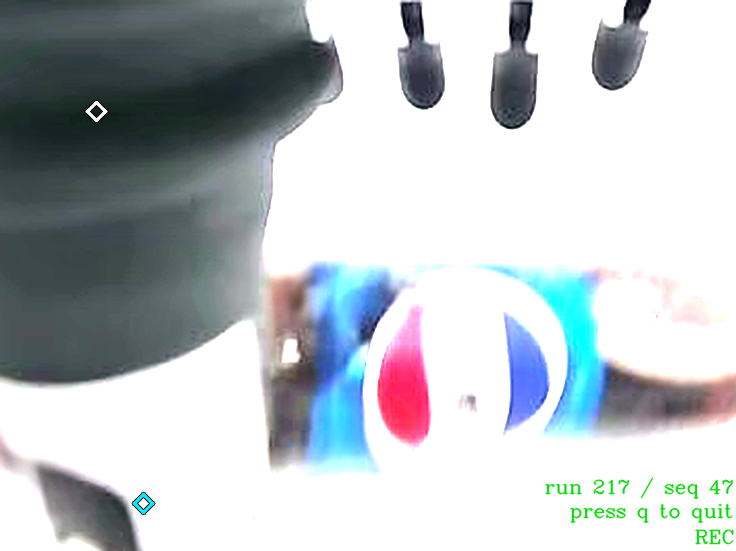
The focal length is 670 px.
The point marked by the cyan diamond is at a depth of 8.5 centimetres.
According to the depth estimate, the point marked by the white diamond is 5.6 centimetres from the camera.
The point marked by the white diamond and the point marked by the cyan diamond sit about 5.1 centimetres from each other.
